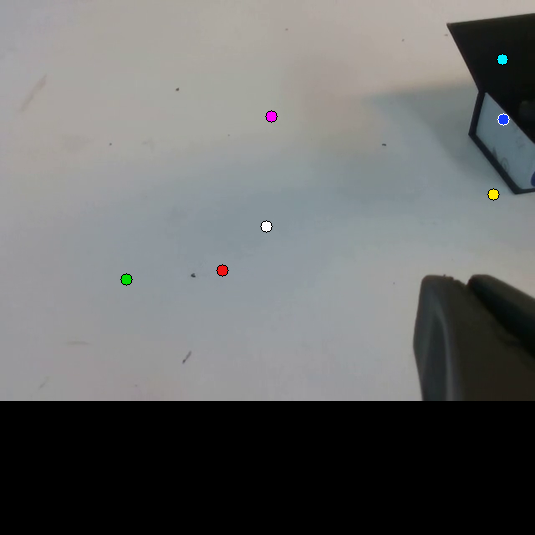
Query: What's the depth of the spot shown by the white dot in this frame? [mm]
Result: 319 millimeters
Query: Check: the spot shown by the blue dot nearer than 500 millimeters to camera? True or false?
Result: True
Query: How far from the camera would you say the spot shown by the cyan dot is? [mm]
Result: 335 millimeters
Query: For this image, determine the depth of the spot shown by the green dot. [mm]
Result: 300 millimeters
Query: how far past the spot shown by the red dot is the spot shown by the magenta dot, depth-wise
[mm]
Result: 115 millimeters
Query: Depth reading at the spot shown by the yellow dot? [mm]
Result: 317 millimeters
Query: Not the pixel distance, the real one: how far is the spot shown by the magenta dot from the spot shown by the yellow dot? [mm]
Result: 179 millimeters
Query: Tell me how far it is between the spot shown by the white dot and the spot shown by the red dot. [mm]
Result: 43 millimeters
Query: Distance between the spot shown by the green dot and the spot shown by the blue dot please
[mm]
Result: 247 millimeters
